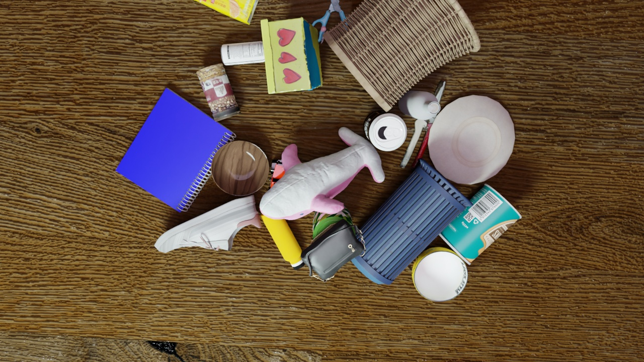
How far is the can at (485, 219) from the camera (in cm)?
97.4
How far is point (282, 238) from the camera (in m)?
0.985
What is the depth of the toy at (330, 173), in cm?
93.8
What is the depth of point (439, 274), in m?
0.979
